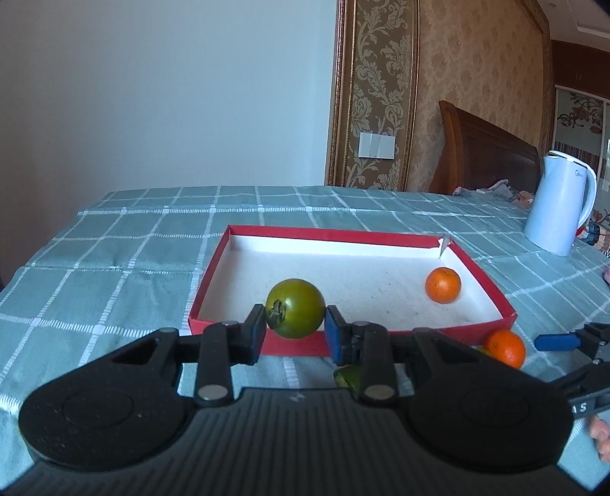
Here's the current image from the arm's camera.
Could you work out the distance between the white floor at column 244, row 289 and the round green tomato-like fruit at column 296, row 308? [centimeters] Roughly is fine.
17
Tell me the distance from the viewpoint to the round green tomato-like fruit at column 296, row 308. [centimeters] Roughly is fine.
14
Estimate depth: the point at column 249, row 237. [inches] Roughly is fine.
15
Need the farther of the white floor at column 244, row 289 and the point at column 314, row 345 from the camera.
white floor at column 244, row 289
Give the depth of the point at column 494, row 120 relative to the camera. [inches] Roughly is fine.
54
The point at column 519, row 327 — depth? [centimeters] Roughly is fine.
25
